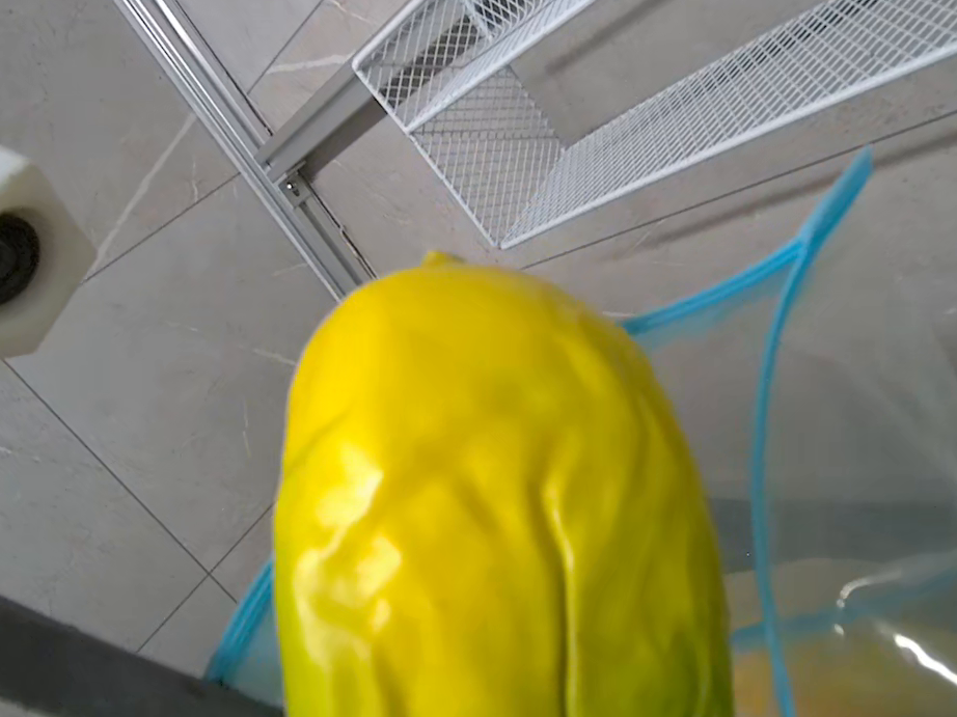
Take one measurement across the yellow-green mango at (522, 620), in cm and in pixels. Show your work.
True size ≈ 4.9 cm
Edge pixels: (281, 640), (726, 604)
Apparent size = √((726 − 281)² + (640 − 604)²) = 446 px
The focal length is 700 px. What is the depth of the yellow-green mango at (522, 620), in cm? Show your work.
Depth = focal length × true size / apparent size = 700 × 4.9 / 446 = 7.7 cm
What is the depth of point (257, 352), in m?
0.692
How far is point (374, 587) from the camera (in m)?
0.070
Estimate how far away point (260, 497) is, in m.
0.679
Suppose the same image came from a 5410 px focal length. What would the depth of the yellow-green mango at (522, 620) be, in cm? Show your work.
Depth = focal length × true size / apparent size = 5410 × 4.9 / 446 = 59.4 cm
